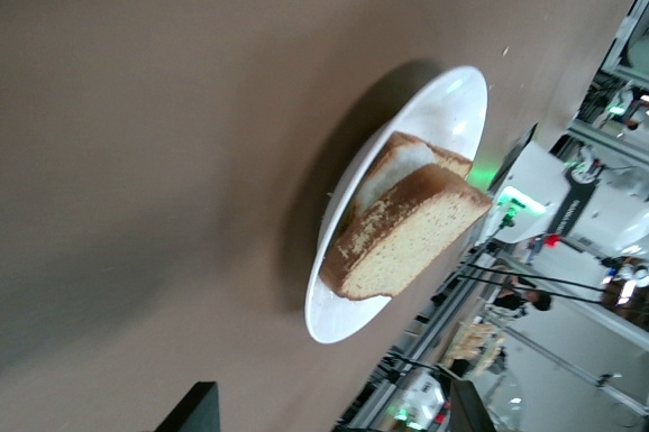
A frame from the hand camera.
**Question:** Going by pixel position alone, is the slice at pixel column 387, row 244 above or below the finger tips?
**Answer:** above

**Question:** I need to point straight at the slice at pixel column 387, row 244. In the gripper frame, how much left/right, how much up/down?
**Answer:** 1.0 in to the right; 1.8 in up

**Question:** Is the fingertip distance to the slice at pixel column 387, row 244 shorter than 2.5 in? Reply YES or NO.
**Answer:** NO

